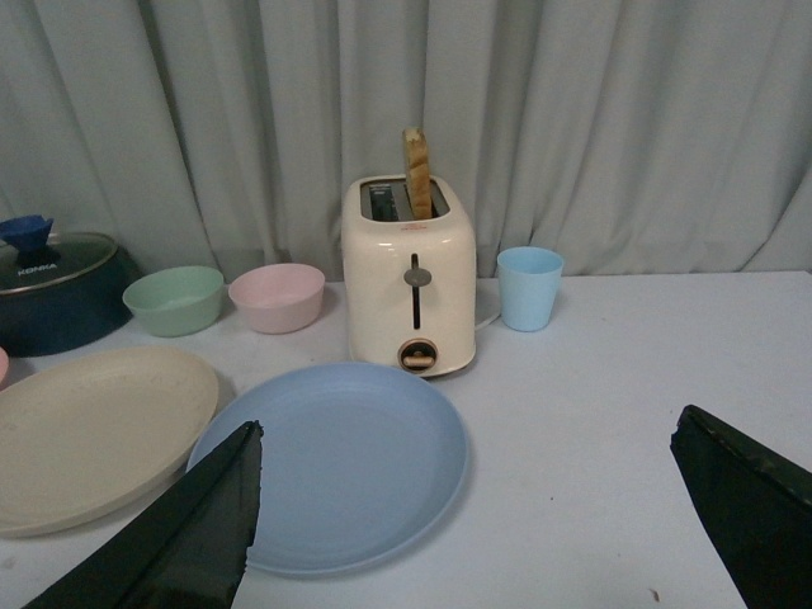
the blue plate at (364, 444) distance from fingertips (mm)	371
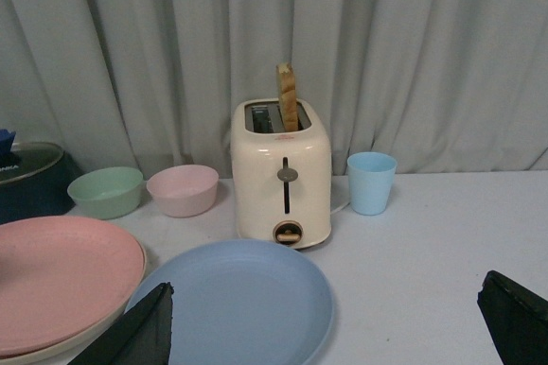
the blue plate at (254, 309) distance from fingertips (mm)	359
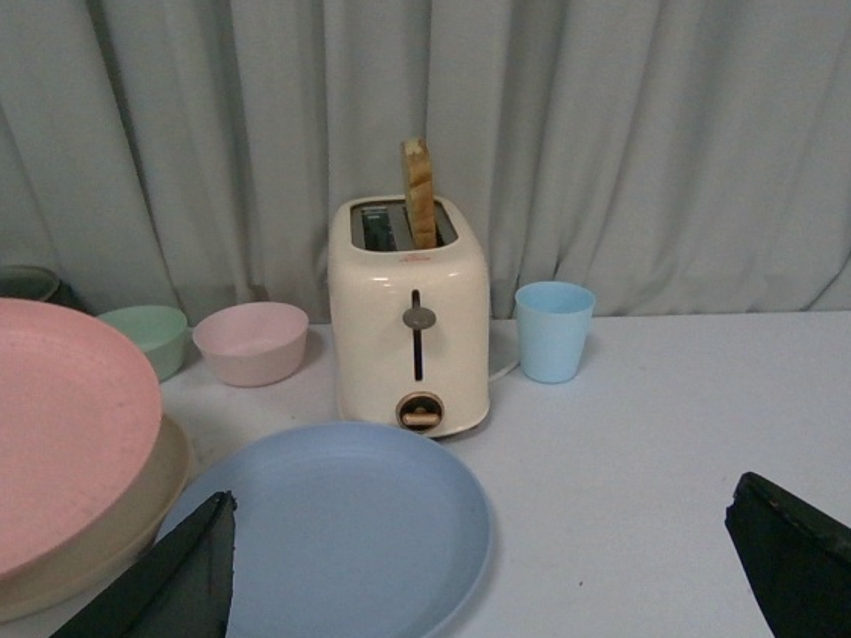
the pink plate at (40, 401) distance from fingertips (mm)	415
